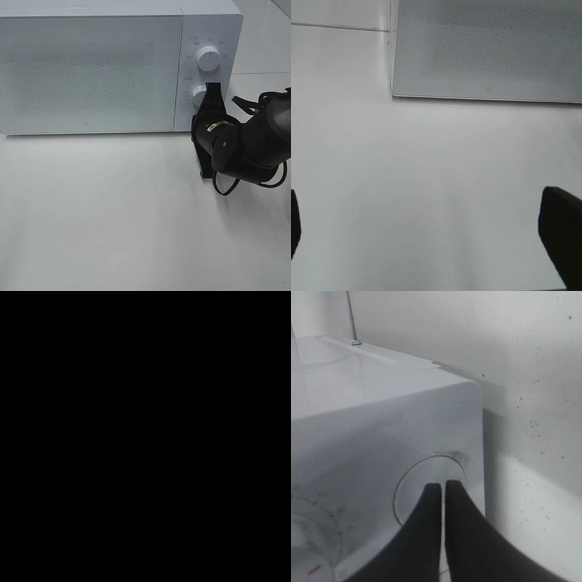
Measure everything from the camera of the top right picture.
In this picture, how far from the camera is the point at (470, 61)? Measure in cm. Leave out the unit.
36.2

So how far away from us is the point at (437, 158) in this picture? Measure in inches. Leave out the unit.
13.8

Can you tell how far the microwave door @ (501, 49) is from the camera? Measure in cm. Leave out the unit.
35.5

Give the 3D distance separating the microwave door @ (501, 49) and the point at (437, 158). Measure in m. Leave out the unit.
0.121

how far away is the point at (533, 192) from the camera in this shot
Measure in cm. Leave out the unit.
33.7

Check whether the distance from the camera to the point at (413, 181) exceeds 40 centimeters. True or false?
False.

